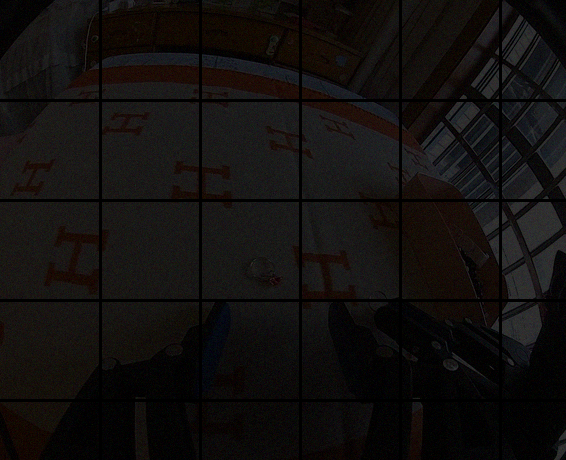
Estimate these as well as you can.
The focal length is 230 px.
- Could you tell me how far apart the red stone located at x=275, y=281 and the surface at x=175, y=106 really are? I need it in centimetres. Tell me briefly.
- About 21.9 cm apart.
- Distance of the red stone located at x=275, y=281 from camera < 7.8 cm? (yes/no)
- no
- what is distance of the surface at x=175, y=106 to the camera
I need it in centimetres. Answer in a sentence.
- It's about 21.4 cm away.
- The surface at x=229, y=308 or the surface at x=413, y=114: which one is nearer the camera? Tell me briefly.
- Closer: the surface at x=229, y=308
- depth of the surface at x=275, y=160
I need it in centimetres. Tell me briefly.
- About 21.0 cm.
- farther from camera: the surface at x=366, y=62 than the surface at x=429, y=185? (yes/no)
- yes
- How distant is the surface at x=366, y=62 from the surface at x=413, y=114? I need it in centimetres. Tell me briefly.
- Roughly 29.9 cm.
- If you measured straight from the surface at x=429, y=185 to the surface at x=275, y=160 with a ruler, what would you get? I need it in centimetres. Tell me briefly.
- Approximately 19.0 cm.
